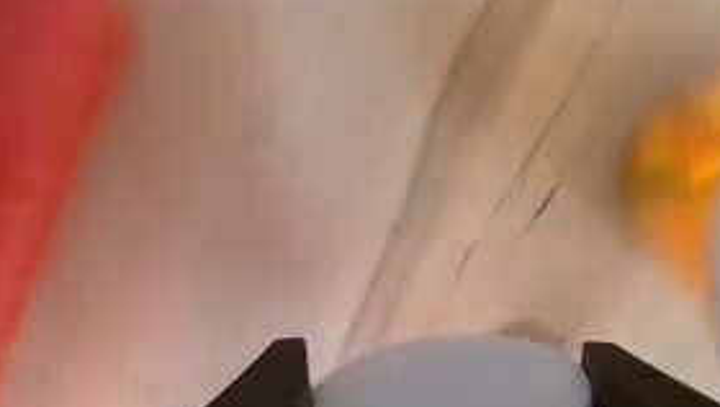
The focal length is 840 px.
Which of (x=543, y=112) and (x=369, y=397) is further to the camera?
(x=543, y=112)

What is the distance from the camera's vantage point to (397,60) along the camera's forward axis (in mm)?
149

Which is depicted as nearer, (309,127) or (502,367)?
(502,367)

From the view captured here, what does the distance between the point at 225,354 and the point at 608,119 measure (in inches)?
3.28

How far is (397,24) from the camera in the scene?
0.15 meters

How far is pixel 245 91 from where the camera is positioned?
152 millimetres

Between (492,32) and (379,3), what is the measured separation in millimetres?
20

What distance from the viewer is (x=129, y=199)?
15.7 cm

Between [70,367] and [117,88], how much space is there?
5.5 centimetres

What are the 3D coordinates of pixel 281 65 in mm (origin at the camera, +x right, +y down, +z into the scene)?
(-14, -24, 151)

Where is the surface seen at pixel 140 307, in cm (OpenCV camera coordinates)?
(-4.2, 2.0, 16.0)

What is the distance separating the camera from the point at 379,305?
0.514 feet

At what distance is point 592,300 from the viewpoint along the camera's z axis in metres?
0.15

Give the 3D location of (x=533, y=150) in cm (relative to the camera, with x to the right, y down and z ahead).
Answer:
(3.1, -0.9, 15.0)

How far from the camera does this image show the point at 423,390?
98 mm

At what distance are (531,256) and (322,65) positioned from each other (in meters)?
0.05

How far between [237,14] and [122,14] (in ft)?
0.07

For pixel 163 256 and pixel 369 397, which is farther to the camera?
pixel 163 256

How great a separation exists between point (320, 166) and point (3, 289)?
6.6 centimetres

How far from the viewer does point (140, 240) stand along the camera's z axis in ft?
0.52

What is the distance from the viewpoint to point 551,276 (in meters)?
0.15
